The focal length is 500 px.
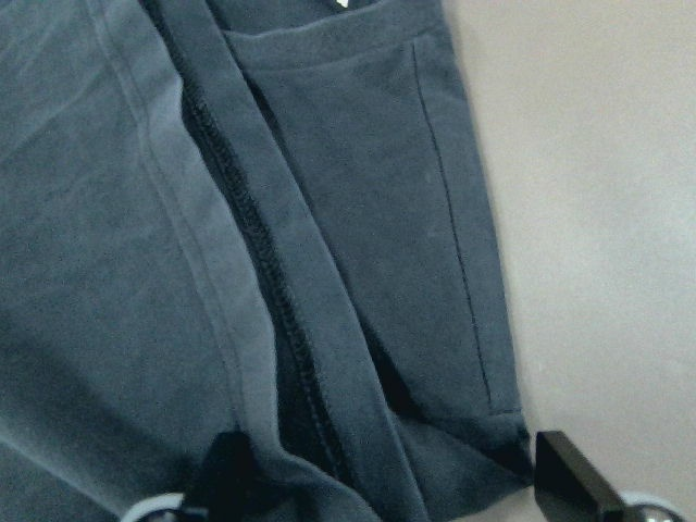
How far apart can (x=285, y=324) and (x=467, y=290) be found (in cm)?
6.1

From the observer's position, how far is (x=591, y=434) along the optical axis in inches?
6.36

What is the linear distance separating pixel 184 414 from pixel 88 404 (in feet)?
0.104

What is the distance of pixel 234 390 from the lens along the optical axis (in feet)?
0.528

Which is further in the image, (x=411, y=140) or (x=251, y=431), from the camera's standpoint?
(x=411, y=140)

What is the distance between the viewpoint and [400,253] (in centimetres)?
17.2

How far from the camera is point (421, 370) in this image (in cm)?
16.1

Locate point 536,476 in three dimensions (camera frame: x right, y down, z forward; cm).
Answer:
(5.2, 6.0, 13.9)

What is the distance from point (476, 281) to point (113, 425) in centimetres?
12.7

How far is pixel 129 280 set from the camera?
0.176m

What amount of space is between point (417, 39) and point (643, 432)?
154mm

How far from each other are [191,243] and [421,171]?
0.275 feet

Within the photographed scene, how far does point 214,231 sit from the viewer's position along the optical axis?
172 millimetres

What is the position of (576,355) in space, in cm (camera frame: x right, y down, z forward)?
(7.5, 3.2, 16.6)

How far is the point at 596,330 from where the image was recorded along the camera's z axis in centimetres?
16.7

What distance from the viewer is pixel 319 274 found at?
167 millimetres

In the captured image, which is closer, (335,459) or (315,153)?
(335,459)

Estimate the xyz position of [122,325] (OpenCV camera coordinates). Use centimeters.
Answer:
(-7.7, 2.3, 17.1)

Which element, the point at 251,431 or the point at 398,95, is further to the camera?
the point at 398,95

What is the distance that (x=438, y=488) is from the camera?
151 millimetres

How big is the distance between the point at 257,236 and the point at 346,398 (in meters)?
0.061
